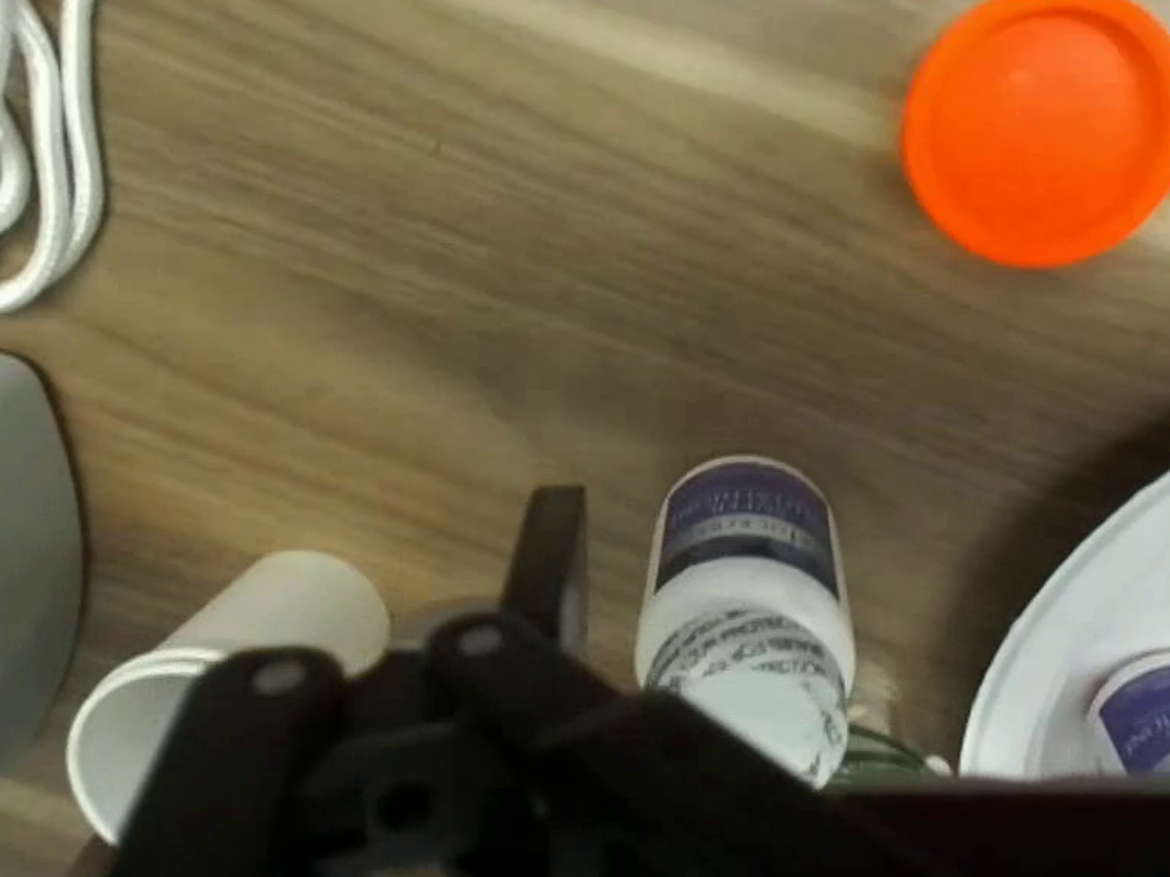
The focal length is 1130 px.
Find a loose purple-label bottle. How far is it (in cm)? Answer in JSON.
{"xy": [748, 580], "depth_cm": 22.6}
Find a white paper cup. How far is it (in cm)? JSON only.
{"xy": [267, 620], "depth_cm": 26.6}
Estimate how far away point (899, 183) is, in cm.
26.1
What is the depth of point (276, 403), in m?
0.29
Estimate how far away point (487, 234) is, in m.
0.27
